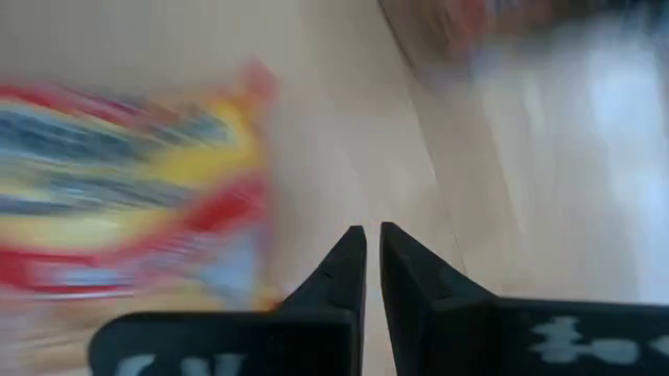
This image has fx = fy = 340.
How far is the spot at pixel x=109, y=254 from me, looking through this camera (meters)? Format: JSON
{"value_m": 0.153}
Q: distance between the spot at pixel x=433, y=316 and the spot at pixel x=554, y=292 (meters)? Format: JSON
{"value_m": 0.228}
Tell me the distance between the camera and the spot at pixel x=648, y=289. Use meters. Format: JSON
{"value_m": 0.266}
Depth to the spot at pixel x=75, y=219, please. Use meters. Format: JSON
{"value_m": 0.149}
What's the distance to the spot at pixel x=152, y=59 from the camera position (meters)? Format: JSON
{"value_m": 0.156}
What depth does the camera see the spot at pixel x=433, y=316 at (meters)? Format: JSON
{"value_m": 0.062}
